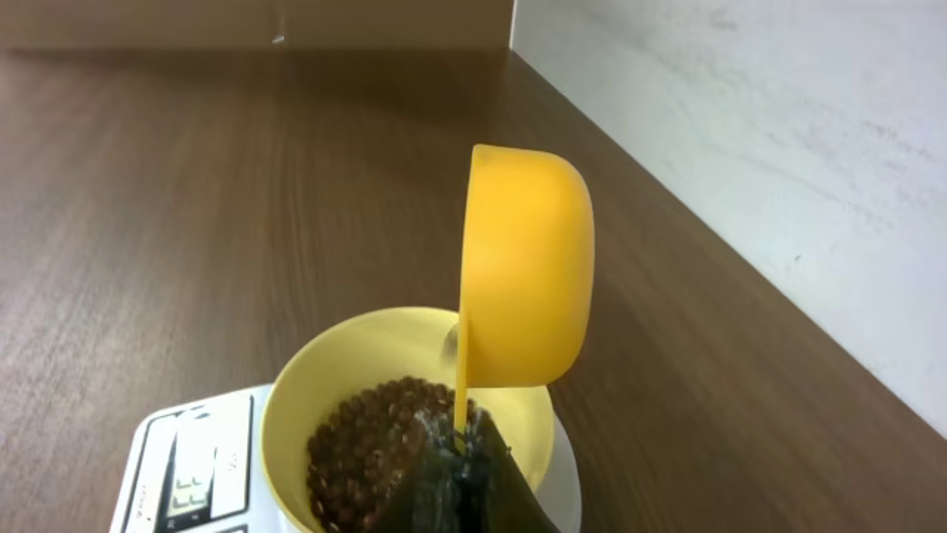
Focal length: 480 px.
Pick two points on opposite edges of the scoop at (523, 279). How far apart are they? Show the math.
Actual size ≈ 5.5 cm
Opposite edges: (508, 386), (542, 153)
Apparent size = √((542 − 508)² + (386 − 153)²) = 235 px
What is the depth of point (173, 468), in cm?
23.9
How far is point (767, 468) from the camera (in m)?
0.286
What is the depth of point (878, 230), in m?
0.338
